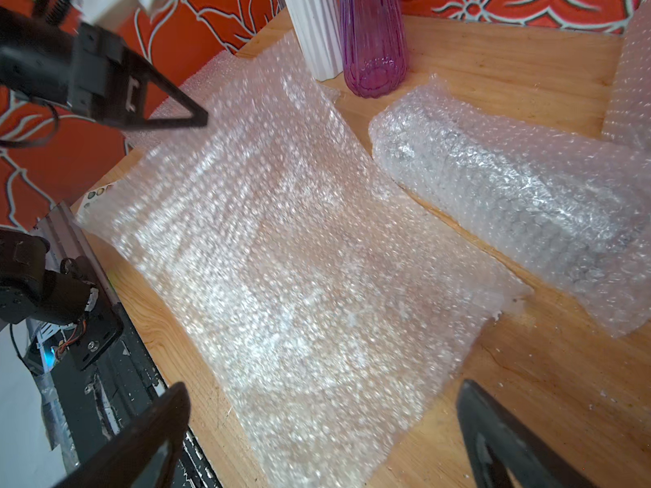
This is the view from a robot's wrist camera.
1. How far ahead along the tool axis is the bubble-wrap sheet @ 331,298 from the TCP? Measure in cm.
Still 19.6 cm.
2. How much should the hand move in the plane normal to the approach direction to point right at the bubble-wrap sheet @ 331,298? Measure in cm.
Shift 0.5 cm right and 11.3 cm down.
